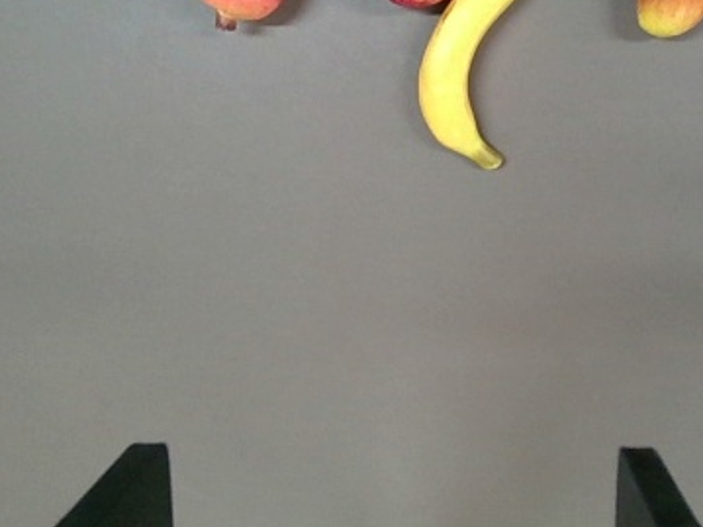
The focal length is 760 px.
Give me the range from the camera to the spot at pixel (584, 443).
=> Close to 66.5 cm.
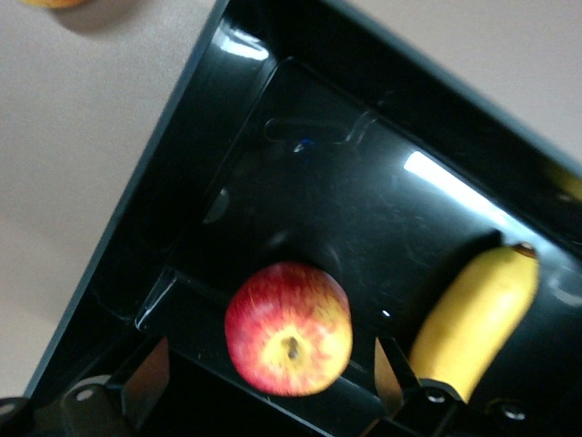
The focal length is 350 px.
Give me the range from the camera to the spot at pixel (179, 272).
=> Close to 24.9 cm.
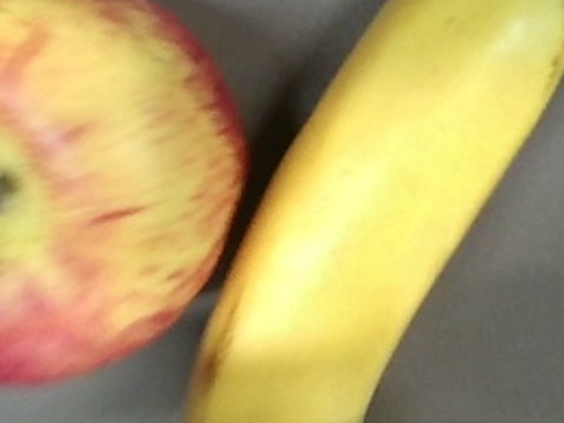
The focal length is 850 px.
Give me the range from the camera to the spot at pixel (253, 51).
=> Close to 18.5 cm.
